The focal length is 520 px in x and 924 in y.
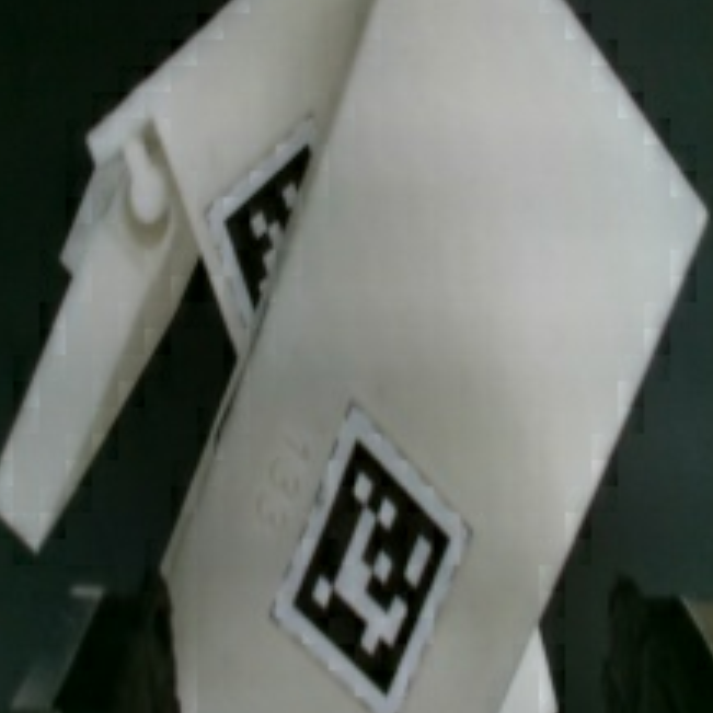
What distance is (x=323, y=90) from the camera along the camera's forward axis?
0.105 metres

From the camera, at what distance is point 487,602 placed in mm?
91

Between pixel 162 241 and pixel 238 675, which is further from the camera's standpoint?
pixel 162 241

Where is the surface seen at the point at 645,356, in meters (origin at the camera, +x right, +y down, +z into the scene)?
(0.049, 0.000, 0.088)

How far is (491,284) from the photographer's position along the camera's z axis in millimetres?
83

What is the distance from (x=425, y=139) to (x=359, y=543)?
0.039 metres

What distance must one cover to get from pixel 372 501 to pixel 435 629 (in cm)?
1.8

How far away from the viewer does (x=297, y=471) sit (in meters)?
0.084

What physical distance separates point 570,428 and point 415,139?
1.50 inches

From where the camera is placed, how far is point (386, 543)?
0.088m

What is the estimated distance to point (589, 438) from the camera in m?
0.088

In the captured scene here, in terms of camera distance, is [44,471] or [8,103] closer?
[44,471]

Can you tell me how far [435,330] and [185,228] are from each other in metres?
0.062

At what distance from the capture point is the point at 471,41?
78 mm

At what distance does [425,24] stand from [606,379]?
4.5 cm

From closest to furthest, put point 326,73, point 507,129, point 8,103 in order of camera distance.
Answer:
point 507,129, point 326,73, point 8,103

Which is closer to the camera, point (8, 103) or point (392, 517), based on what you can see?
point (392, 517)

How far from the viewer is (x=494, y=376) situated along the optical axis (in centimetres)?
8.5

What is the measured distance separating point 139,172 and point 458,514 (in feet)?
0.240

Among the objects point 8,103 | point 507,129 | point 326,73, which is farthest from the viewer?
point 8,103

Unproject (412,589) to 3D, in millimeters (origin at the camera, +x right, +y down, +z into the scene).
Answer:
(10, 23, 89)

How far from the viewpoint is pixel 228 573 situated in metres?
0.085

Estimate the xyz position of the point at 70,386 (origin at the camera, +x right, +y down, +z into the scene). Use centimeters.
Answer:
(-6.0, 0.4, 11.0)
